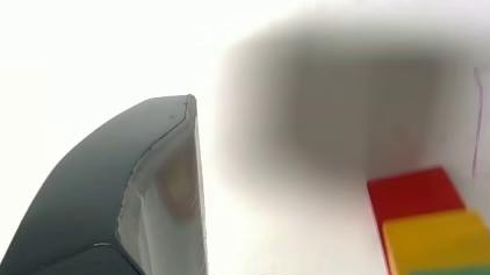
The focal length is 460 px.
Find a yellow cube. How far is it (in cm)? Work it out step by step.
Pixel: (452, 239)
Edges: (391, 265), (485, 224)
Apparent span = sqrt((485 - 391)^2 + (265 - 224)^2) = 103 px
Physical span ≈ 4.6 cm
Depth = focal length * physical span / apparent span = 460 * 4.6 / 103 = 20.5 cm
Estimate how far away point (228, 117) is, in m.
0.246
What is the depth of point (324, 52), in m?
0.221
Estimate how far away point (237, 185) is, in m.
0.265
